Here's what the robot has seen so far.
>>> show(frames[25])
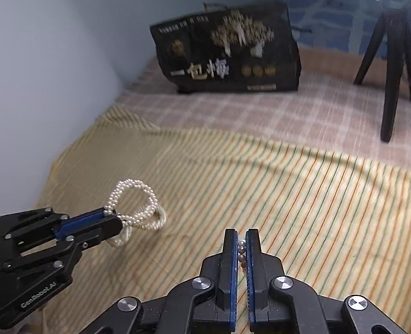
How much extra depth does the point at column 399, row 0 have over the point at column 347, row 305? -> 9.2 centimetres.
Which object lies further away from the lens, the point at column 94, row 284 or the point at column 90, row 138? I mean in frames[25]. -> The point at column 90, row 138.
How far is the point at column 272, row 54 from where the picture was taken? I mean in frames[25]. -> 31.0 centimetres.
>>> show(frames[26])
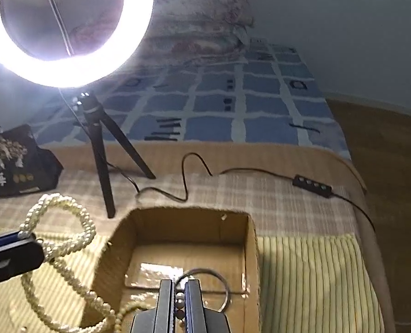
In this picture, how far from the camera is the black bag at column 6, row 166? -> 46.6 centimetres.
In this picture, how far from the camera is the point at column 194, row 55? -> 106.8 centimetres.
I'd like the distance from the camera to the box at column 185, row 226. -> 36.7 centimetres.
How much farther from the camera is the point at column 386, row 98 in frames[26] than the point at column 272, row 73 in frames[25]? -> 114.3 centimetres.
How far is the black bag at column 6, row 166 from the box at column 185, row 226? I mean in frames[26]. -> 39.2 centimetres.
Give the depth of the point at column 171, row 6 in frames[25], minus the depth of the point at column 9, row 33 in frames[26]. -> 25.6 centimetres.
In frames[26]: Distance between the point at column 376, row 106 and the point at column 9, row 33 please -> 180.8 centimetres.
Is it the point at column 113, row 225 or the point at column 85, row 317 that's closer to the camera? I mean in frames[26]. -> The point at column 85, row 317.
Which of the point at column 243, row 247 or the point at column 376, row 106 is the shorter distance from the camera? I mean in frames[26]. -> The point at column 243, row 247.
